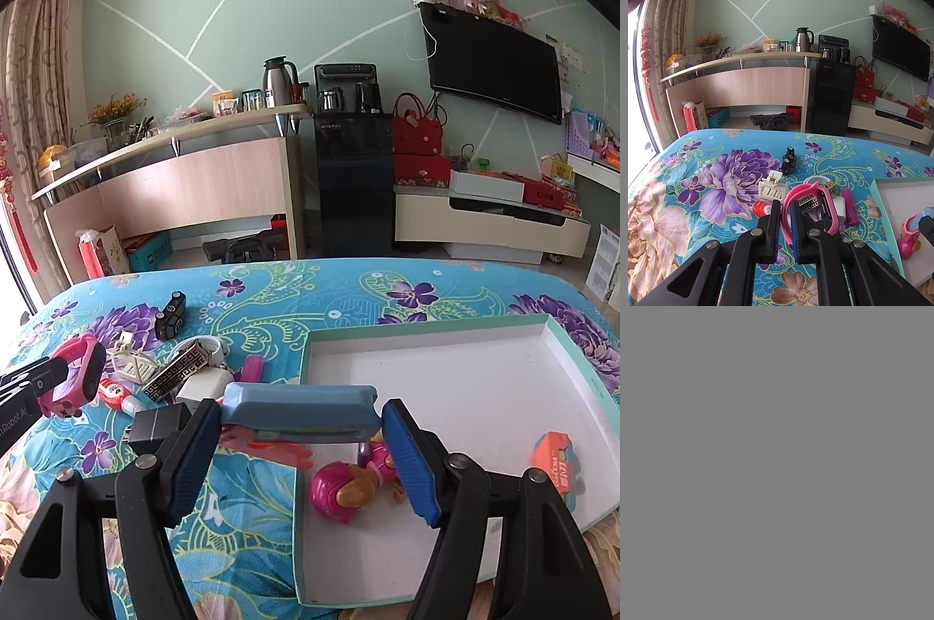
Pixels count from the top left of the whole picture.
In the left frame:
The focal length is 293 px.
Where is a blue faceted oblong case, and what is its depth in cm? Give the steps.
Pixel: (301, 406)
Edges: (221, 412), (378, 415)
Size in the image = sqrt((378 - 221)^2 + (415 - 412)^2) = 157 px
Real size: about 6.4 cm
Distance = focal length * real size / size in the image = 293 * 6.4 / 157 = 11.9 cm
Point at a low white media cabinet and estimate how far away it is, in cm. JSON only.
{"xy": [487, 229], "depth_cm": 116.5}
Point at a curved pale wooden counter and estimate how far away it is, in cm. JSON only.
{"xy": [186, 186], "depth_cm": 133.5}
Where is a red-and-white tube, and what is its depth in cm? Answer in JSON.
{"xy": [119, 396], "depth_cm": 24.8}
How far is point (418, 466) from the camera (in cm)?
7.6
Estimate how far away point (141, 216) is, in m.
1.446
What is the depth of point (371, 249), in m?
1.295
